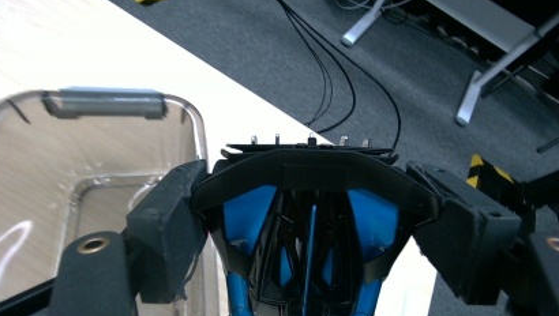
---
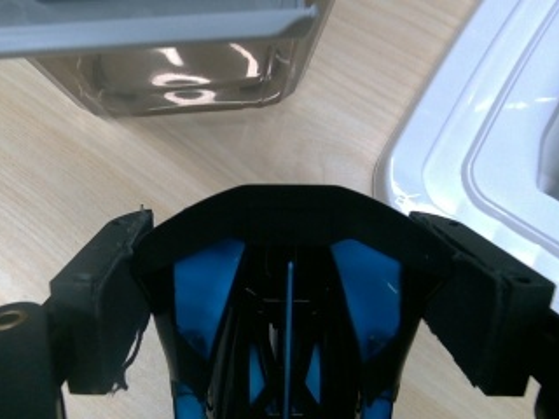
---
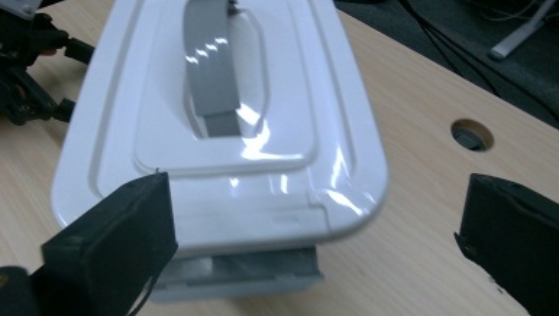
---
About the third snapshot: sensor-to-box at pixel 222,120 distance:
0.166 meters.
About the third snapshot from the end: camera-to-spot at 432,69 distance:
1.781 meters.
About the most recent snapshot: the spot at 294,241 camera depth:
0.140 meters.
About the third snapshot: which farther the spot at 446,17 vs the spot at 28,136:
The spot at 446,17.
